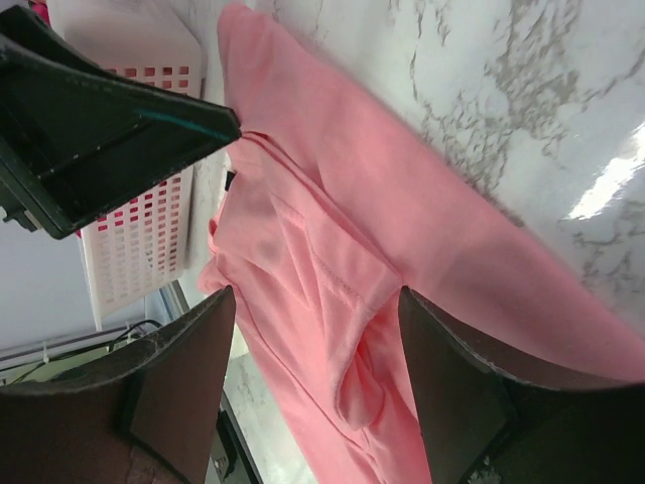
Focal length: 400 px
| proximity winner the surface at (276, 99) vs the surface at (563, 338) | surface at (563, 338) |
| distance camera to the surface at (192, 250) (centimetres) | 44 |
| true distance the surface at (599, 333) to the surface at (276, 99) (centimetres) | 18 |
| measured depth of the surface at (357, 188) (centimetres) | 18 |
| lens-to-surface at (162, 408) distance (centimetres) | 8 |
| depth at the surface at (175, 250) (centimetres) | 43 |
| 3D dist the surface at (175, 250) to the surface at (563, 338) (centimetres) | 39 |
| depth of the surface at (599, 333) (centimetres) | 11 |
